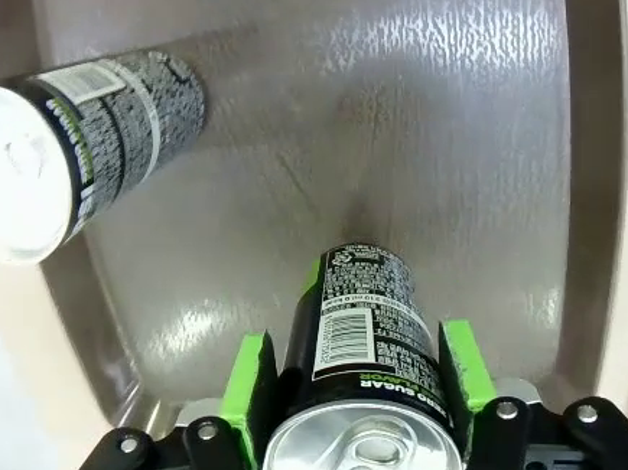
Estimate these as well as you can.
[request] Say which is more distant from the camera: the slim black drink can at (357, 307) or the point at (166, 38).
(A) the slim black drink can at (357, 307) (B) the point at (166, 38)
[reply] B
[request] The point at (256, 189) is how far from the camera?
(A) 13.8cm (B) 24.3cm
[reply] B
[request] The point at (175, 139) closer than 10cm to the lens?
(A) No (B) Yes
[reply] A
